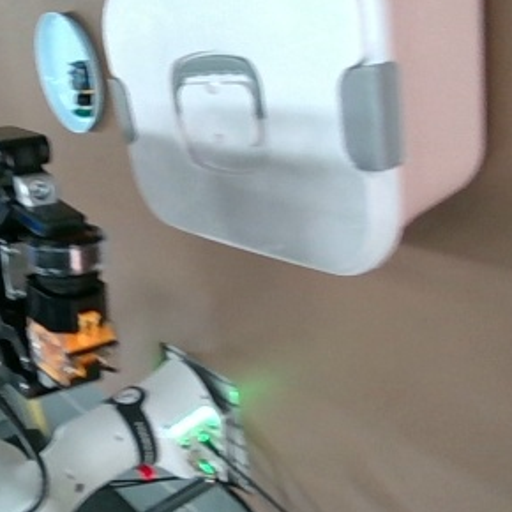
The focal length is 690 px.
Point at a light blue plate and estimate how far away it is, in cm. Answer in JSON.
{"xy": [71, 75], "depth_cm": 104.6}
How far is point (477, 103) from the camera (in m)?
0.505
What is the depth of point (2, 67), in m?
1.338
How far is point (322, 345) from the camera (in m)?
0.807
